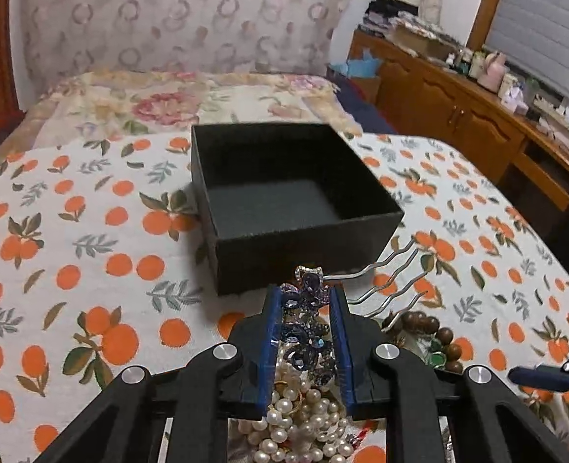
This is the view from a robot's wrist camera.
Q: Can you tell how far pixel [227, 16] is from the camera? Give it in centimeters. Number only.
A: 158.3
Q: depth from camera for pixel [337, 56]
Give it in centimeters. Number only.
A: 204.2
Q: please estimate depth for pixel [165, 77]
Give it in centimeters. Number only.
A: 114.4
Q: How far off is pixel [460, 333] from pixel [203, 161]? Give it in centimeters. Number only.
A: 25.5
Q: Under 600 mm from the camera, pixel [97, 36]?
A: No
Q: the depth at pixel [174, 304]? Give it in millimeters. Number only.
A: 184
